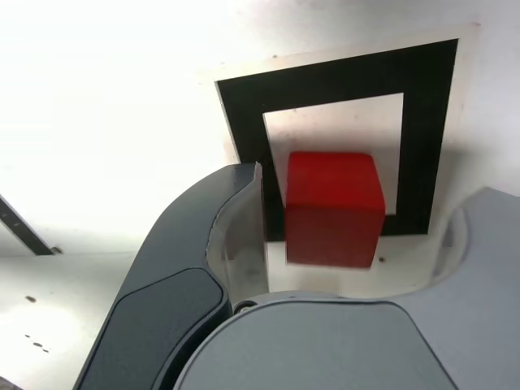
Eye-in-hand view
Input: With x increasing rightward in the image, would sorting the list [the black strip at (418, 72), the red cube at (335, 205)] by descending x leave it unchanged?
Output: yes
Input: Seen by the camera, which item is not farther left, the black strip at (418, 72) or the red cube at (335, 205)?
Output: the black strip
